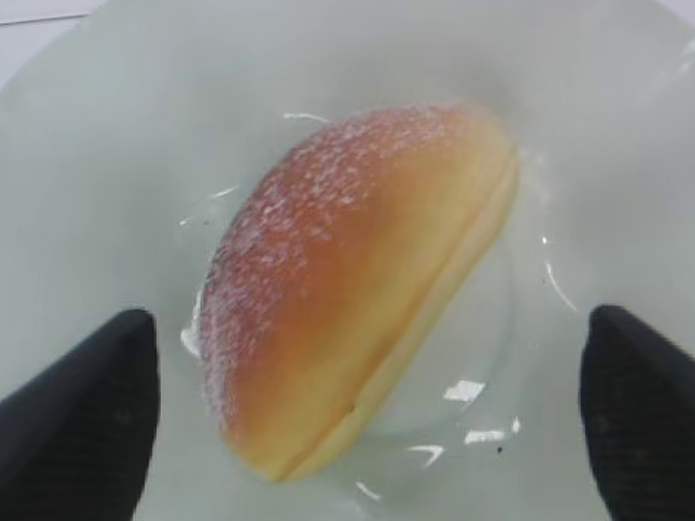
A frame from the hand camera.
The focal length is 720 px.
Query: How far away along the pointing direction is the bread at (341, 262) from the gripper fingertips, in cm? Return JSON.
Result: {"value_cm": 4.8}
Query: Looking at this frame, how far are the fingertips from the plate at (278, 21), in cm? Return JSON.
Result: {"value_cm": 11.3}
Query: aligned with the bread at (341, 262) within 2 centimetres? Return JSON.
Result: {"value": true}
